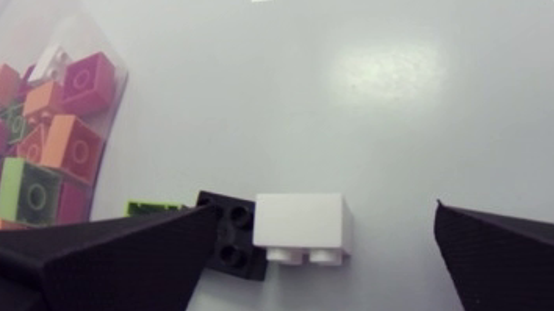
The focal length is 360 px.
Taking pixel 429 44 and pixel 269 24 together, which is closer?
pixel 429 44

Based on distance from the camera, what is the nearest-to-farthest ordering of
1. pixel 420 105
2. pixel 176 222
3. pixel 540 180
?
pixel 176 222
pixel 540 180
pixel 420 105

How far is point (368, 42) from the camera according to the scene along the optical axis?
178 millimetres

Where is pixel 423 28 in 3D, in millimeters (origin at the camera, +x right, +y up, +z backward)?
(79, 68, -172)

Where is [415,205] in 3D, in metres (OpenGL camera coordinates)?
(0.058, -0.022, -0.141)

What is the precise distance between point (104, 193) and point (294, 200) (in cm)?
12.8

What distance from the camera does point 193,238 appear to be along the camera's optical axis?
0.313 feet

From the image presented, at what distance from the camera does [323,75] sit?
178 mm

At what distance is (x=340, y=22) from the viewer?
18.8cm

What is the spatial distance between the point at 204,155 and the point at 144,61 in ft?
0.300

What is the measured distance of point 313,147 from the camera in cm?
16.5

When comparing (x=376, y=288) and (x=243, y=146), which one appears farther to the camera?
(x=243, y=146)

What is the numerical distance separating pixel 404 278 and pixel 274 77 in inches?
4.71

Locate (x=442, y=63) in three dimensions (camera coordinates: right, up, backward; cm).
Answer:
(8.3, 4.6, -16.1)

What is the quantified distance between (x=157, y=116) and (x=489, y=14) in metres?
0.202

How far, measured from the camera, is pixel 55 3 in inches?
5.83

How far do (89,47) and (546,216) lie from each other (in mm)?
252

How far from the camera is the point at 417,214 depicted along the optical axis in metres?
0.140

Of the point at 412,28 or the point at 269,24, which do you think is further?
the point at 269,24

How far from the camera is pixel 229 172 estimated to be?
6.81 inches

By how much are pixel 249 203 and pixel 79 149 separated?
0.362 feet

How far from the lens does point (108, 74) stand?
20.2 centimetres

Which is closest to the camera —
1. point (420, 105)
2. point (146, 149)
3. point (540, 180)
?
point (540, 180)
